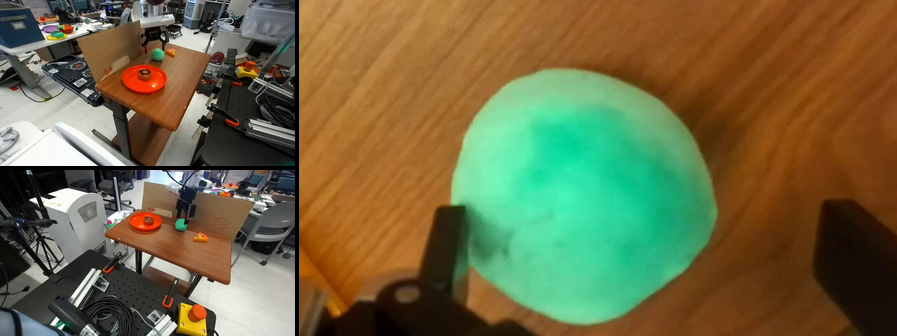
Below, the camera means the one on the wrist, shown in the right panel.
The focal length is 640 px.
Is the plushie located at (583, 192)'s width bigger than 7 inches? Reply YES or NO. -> NO
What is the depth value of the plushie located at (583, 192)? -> Approximately 15 centimetres
